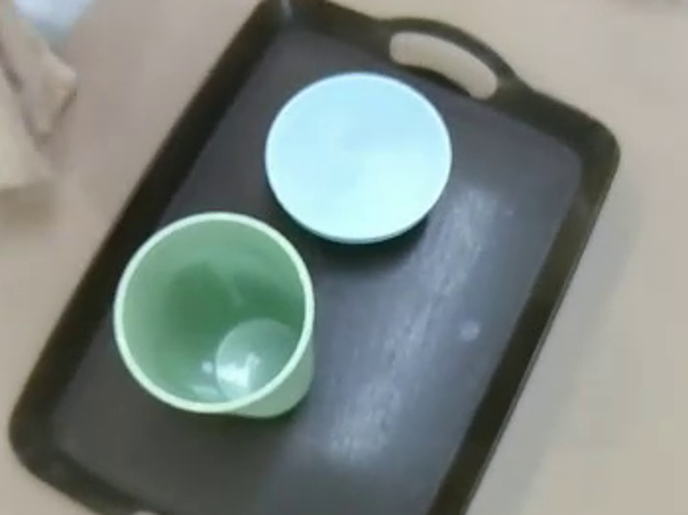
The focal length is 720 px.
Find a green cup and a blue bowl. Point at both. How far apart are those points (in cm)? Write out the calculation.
Green cup: at (217, 319), depth ≈ 42.4 cm
Blue bowl: at (356, 156), depth ≈ 43.3 cm
Offset in the image plane ≈ 13.1 cm
Depth offset = 43.3 - 42.4 = 0.9 cm
Straight-line distance = sqrt(offset in the image plane^2 + depth offset^2) = sqrt(13.1^2 + 0.9^2) = 13.1 cm
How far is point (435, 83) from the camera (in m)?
0.502
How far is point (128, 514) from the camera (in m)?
0.428
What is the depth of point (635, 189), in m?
0.491
